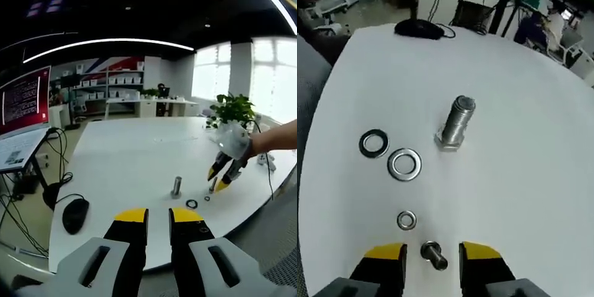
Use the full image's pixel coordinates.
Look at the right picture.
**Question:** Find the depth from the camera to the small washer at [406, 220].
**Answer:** I'd say 6.2in.

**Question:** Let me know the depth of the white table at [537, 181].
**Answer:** It's roughly 7.5in from the lens.

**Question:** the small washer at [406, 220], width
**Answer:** Roughly 0.8in.

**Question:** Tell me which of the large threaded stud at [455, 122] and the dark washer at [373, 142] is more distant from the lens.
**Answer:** It would be the dark washer.

